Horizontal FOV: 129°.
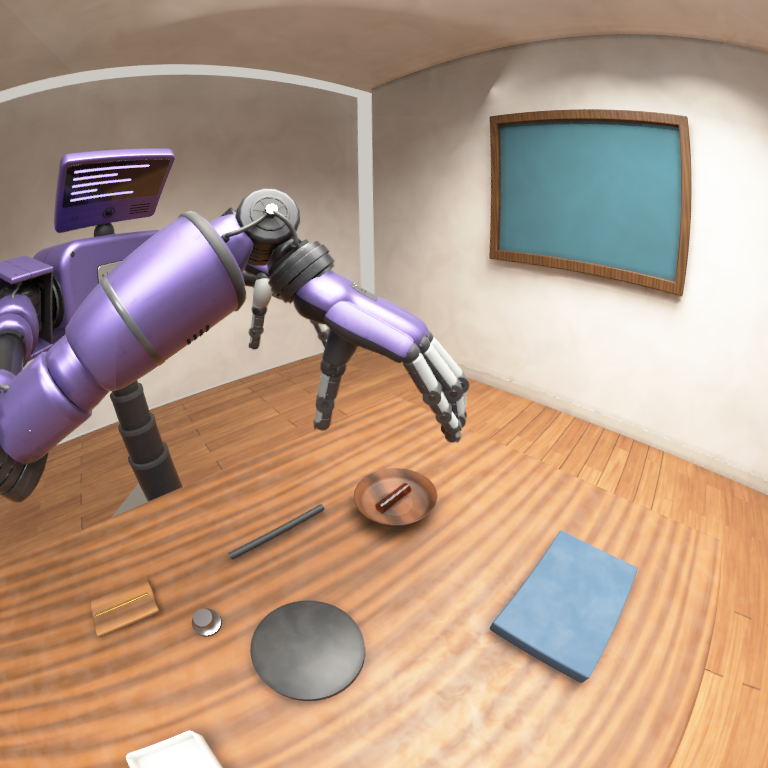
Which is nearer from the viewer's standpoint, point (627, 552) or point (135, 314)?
point (135, 314)

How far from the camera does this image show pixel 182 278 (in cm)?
29.0

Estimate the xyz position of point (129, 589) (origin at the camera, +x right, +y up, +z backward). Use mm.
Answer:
(-487, -393, -439)

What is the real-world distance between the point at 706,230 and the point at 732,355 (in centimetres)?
80.8

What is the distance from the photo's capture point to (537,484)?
2.478 ft

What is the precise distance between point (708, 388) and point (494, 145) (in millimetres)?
2338

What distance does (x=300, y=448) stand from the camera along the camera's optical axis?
0.92 meters

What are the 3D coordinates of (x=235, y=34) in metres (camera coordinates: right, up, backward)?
(-1.074, 2.528, -1.355)

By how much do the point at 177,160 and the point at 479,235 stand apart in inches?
104.61

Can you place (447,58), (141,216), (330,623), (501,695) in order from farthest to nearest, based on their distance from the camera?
1. (447,58)
2. (141,216)
3. (330,623)
4. (501,695)

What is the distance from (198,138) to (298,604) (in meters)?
3.31

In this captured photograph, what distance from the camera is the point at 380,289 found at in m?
3.62

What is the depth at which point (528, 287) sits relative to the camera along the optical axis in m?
2.41

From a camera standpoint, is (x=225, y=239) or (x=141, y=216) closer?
(x=225, y=239)

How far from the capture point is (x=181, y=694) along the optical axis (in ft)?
0.97

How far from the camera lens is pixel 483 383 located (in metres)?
2.98

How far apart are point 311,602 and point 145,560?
0.38m

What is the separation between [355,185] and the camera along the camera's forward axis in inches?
133.27

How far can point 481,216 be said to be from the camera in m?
2.48

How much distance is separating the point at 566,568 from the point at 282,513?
590mm

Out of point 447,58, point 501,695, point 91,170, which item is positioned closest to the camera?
point 501,695

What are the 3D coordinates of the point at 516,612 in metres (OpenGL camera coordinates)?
(0.212, -0.366, -0.433)

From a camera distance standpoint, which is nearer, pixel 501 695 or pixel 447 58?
pixel 501 695
